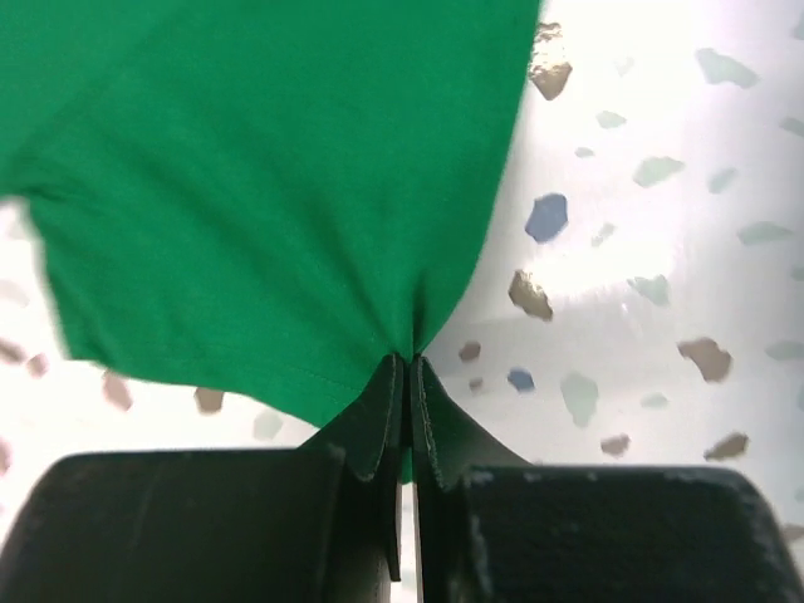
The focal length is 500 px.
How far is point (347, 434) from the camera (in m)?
0.088
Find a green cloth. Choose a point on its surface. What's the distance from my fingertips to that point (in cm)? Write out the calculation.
Where the fingertips would meet: pixel (407, 368), depth ≈ 14.9 cm
Green cloth: pixel (258, 179), depth ≈ 15.9 cm
Forward = object depth − fingertip depth = 15.9 − 14.9 = 1.0 cm
Right of the fingertips ≈ -4.8 cm
Down from the fingertips ≈ -6.0 cm
Straight-line distance = √(forward² + right² + down²) = √(1.0² + (-4.8)² + (-6.0)²) = 7.7 cm
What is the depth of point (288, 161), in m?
0.157
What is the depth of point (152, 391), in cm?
19.3
